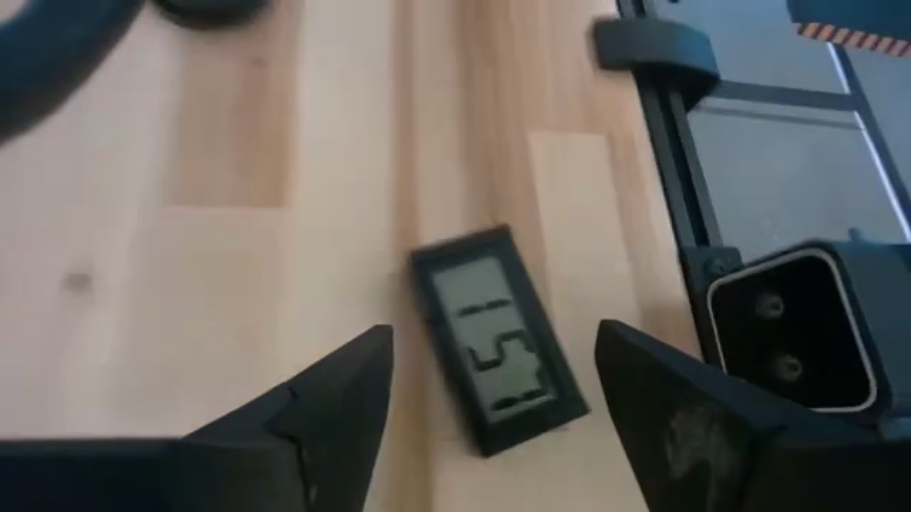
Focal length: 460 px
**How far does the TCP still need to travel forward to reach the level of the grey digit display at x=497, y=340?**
Close to 0.025 m.

